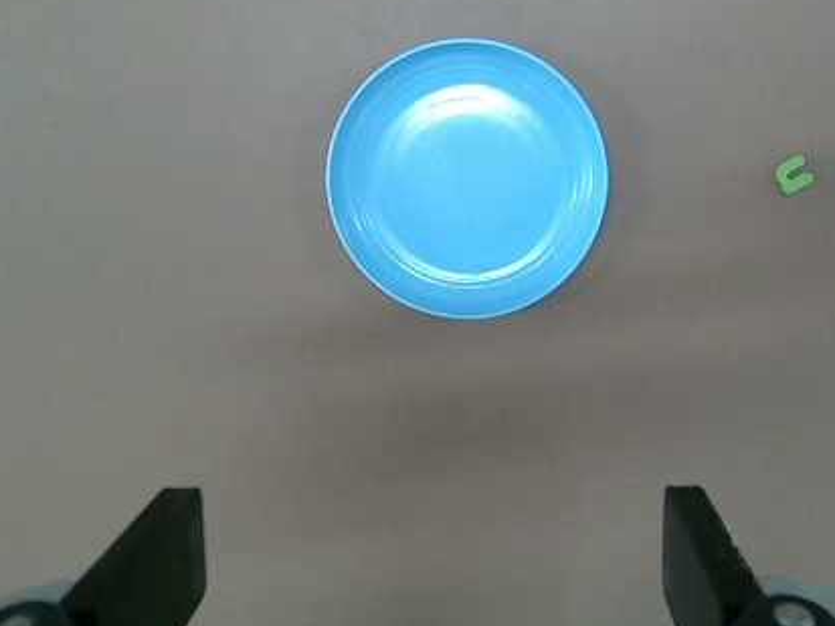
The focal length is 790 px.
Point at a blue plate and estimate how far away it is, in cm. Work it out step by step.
Pixel: (468, 172)
Edge pixels: (328, 178), (607, 178)
Apparent size = 607 - 328 = 279 px
Actual size ≈ 19.6 cm
Depth = focal length × actual size / apparent size = 790 × 19.6 / 279 = 55.5 cm
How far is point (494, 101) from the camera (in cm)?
56.1
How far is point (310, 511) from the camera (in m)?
0.602
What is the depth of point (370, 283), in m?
0.583
